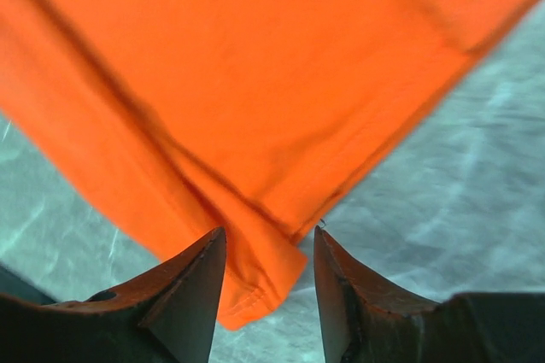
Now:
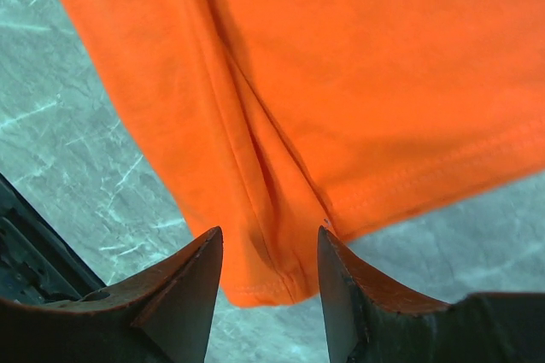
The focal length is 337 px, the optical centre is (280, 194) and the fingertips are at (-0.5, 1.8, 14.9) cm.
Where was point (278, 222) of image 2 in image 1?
[233, 243]
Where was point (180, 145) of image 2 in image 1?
[135, 206]
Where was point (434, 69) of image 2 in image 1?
[294, 73]
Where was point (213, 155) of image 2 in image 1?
[161, 204]
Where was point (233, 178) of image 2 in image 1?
[179, 218]
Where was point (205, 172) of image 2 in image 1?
[162, 221]
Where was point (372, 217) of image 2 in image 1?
[307, 211]
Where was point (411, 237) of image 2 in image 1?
[350, 218]
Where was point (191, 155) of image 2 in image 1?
[147, 211]
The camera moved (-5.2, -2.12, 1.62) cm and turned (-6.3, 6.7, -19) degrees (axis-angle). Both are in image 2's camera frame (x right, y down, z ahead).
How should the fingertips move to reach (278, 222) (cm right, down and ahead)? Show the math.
Match in image 1: (233, 243)
Lens distortion: small
Corrected for the turn = (233, 243) rotated by (6.3, -6.7, 19) degrees = (185, 182)
Disparity in x = 185 - 278 = -93 px
Pixels from centre = 185 - 280 = -95 px
Depth = (focal length · move right - pixels from centre · move ahead) / disparity = (337 · (-5.2) - (-95) · 1.62) / (-93) = (-1752.4 - (-153.9)) / (-93) = -1598.5 / (-93) = 17.2 cm
Right of the camera = (x - centre x) · depth / focal length = (278 - 280) · 17.2 / 337 = -0.1 cm
Down from the camera = (y - centre y) · depth / focal length = (222 - 194) · 17.2 / 337 = 1.4 cm
From the fingertips = (right, down, depth) - fingertips = (-0.1, 1.4, 17.2) - (-0.5, 1.8, 14.9) = (0.4, -0.4, 2.3) cm
Between the fingers? no
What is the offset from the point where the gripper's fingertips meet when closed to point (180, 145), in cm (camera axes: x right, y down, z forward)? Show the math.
Match in image 1: (135, 206)
Lens distortion: small
Corrected for the turn = (135, 206) rotated by (6.3, -6.7, 19) degrees = (95, 111)
Disparity in x = 95 - 180 = -85 px
Pixels from centre = 95 - 280 = -185 px
Depth = (focal length · move right - pixels from centre · move ahead) / disparity = (337 · (-5.2) - (-185) · 1.62) / (-85) = (-1752.4 - (-299.7)) / (-85) = -1452.7 / (-85) = 17.1 cm
Right of the camera = (x - centre x) · depth / focal length = (180 - 280) · 17.1 / 337 = -5.1 cm
Down from the camera = (y - centre y) · depth / focal length = (145 - 194) · 17.1 / 337 = -2.5 cm
From the fingertips = (right, down, depth) - fingertips = (-5.1, -2.5, 17.1) - (-0.5, 1.8, 14.9) = (-4.6, -4.3, 2.2) cm
Between the fingers? no
